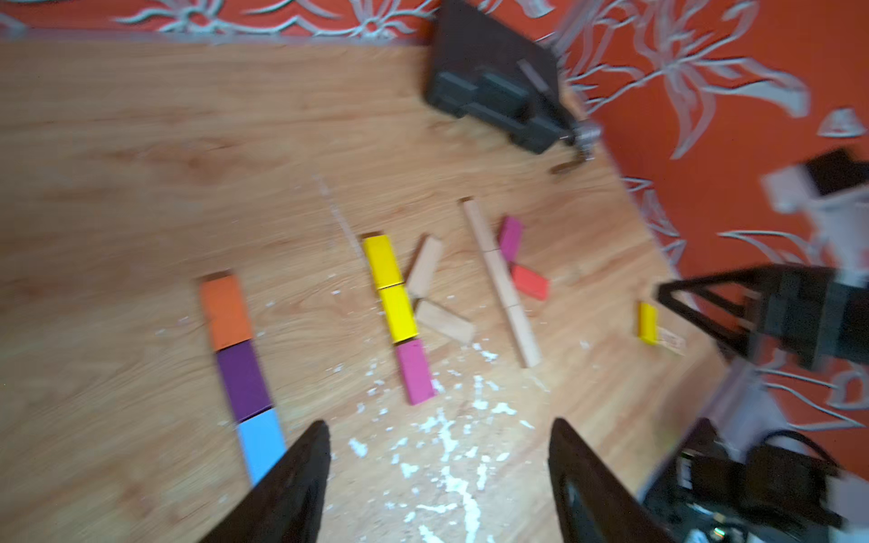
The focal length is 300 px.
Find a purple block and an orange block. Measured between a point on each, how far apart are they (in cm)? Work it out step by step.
Purple block: pixel (236, 359), depth ≈ 27.3 cm
Orange block: pixel (221, 297), depth ≈ 28.4 cm
Difference in the image plane ≈ 5.5 cm
Depth difference = 28.4 - 27.3 = 1.1 cm
Total distance = √(difference in the image plane² + depth difference²) = √(5.5² + 1.1²) = 5.6 cm
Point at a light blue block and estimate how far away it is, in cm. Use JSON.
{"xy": [264, 447], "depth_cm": 26.0}
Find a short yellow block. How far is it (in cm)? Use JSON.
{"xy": [393, 295], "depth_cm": 34.9}
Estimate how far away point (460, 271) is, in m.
0.41
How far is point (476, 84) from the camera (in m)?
0.45
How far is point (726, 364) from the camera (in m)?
0.57
